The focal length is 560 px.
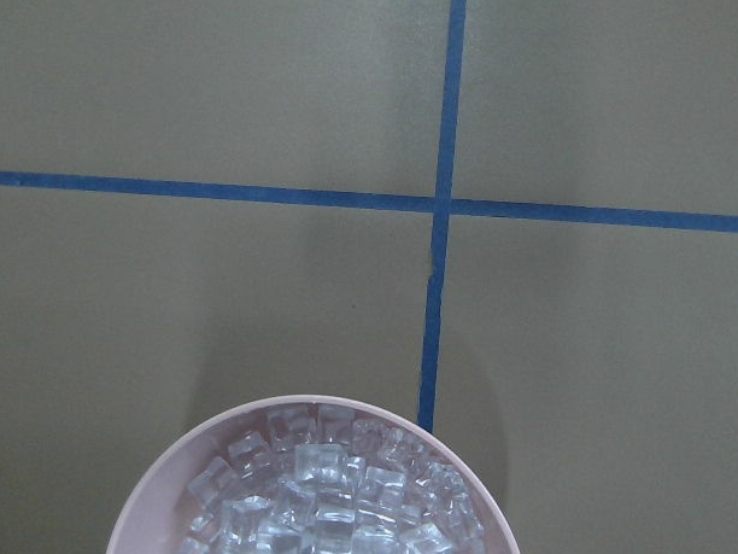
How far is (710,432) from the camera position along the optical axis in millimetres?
338

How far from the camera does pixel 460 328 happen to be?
0.35 meters

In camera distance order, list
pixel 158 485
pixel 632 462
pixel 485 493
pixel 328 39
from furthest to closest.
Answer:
pixel 328 39 > pixel 632 462 > pixel 158 485 > pixel 485 493

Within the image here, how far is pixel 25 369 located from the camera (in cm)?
37.6

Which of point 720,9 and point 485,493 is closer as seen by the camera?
point 485,493

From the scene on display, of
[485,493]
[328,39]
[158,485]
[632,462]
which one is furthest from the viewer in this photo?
[328,39]

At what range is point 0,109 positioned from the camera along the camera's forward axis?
38.6 centimetres

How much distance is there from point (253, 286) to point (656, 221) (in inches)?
10.16

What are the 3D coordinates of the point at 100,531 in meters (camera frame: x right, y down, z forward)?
(-0.176, 0.167, 0.366)

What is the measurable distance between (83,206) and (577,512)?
376 mm

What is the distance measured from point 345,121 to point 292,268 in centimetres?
10.3

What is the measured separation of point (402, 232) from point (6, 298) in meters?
0.27

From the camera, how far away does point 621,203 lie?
349 millimetres

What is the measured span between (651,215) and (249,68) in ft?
0.91

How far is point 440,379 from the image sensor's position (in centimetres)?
35.3

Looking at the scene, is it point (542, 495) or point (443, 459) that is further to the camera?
point (542, 495)

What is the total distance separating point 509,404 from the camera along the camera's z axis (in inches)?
13.72

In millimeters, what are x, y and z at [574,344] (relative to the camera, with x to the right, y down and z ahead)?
(128, 42, 347)

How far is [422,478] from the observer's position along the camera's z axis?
0.969 ft

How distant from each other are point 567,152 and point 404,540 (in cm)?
24.9

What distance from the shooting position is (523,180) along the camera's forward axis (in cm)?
35.5

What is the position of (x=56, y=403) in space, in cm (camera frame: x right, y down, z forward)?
(-21.0, 8.5, 37.3)

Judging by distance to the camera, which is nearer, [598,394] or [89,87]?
[598,394]
